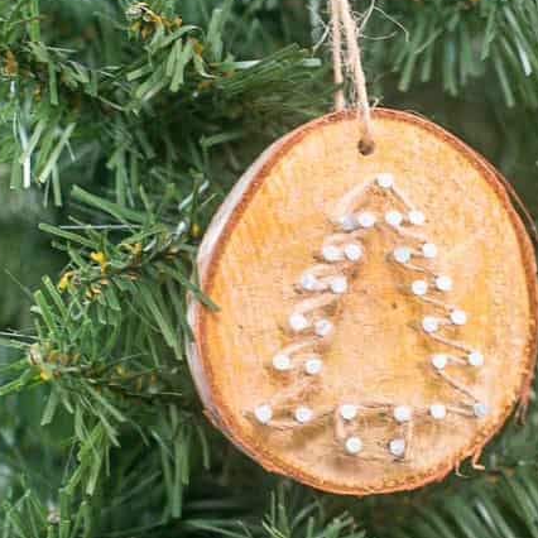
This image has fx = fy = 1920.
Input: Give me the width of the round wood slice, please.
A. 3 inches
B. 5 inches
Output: A
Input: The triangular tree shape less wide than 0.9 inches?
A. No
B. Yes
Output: A
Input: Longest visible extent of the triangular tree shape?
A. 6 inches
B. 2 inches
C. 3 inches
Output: B
